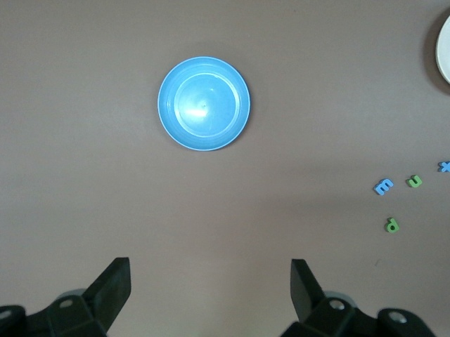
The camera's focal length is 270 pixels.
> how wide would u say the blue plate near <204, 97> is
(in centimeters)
Approx. 19.9 cm
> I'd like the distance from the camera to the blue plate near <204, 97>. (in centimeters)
Approx. 60.3 cm
